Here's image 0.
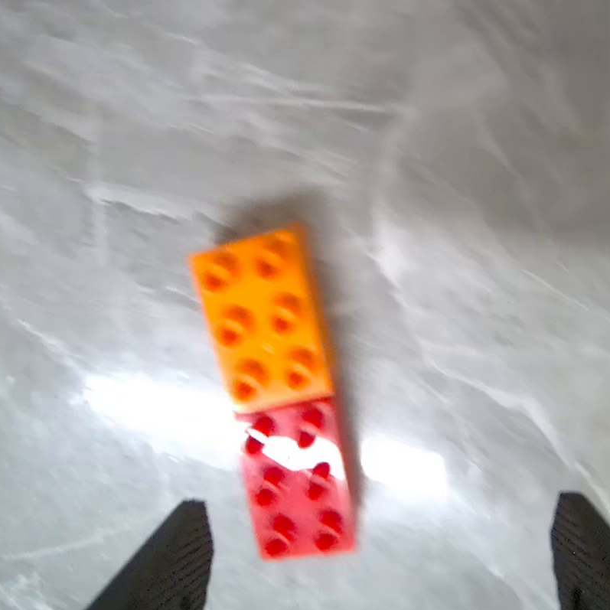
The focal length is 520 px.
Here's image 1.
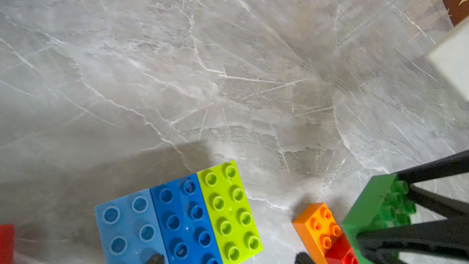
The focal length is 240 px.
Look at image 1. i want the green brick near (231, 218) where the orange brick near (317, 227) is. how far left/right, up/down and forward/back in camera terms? 7.9 cm to the right, 2.6 cm down, 5.4 cm forward.
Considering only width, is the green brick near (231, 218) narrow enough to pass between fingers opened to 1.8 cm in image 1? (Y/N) N.
